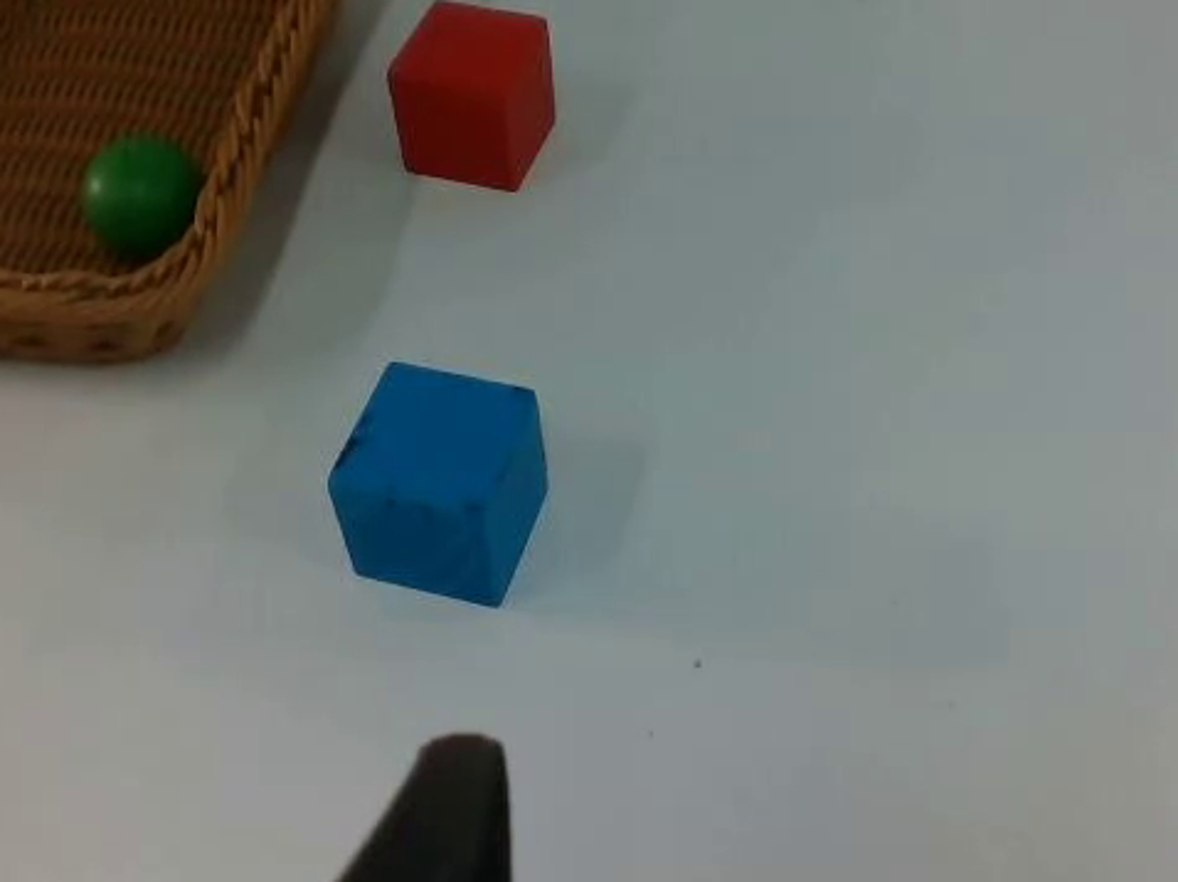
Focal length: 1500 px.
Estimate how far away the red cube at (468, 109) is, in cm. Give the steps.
Physical size ≈ 6.6 cm
Edges: (456, 180), (486, 8)
Size in the image = sqrt((486 - 456)^2 + (180 - 8)^2) = 175 px
Depth = focal length * physical size / size in the image = 1500 * 6.6 / 175 = 56.6 cm
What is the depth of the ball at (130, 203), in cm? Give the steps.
Physical size ≈ 4.4 cm
Edges: (96, 238), (183, 151)
Size in the image = sqrt((183 - 96)^2 + (238 - 151)^2) = 123 px
Depth = focal length * physical size / size in the image = 1500 * 4.4 / 123 = 53.7 cm
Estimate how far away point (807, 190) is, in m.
0.57
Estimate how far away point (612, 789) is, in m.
0.42
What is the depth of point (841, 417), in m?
0.50
